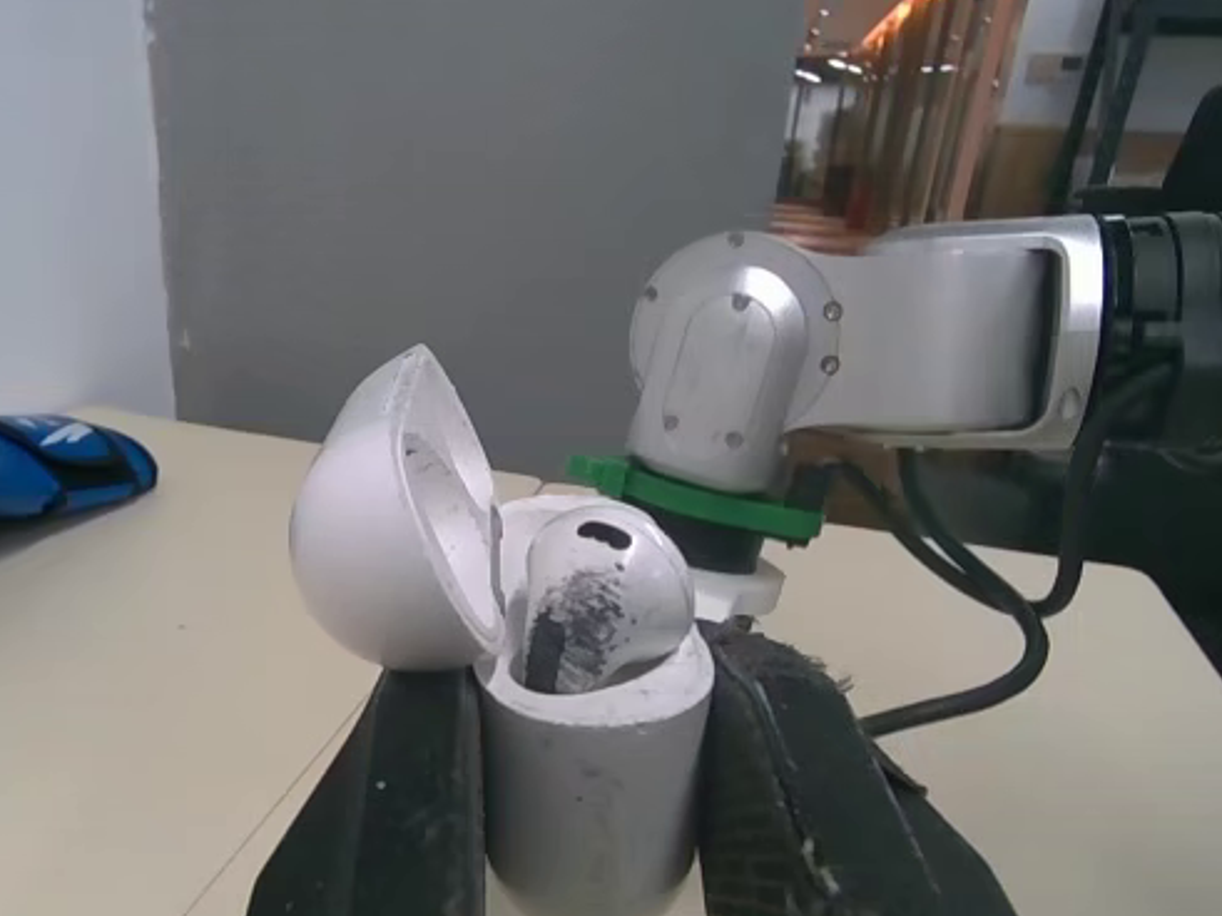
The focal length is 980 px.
With the lid as the goal, is the required motion of the earbud to the left or to the right in the image?
Answer: left
Is the earbud too wide to fit in the gripper, which opens to 3 centimetres?
Answer: no
